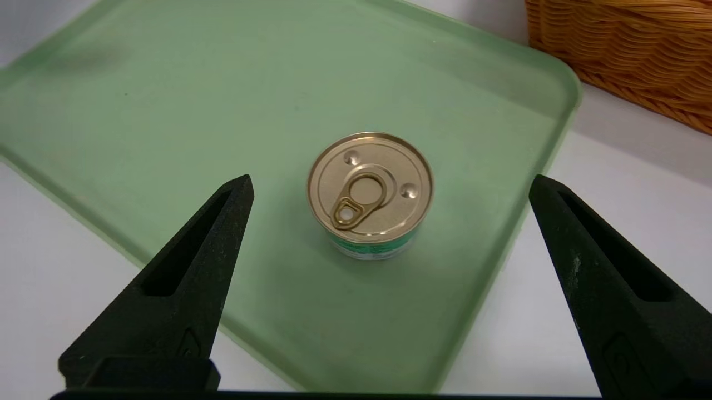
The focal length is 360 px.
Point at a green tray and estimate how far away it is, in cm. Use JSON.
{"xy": [184, 93], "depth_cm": 27.0}
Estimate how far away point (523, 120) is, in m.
0.24
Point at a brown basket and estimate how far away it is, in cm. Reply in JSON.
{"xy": [634, 43], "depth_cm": 20.5}
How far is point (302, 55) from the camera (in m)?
0.28
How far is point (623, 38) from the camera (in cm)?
20.6
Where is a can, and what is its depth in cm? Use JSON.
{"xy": [369, 184], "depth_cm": 19.0}
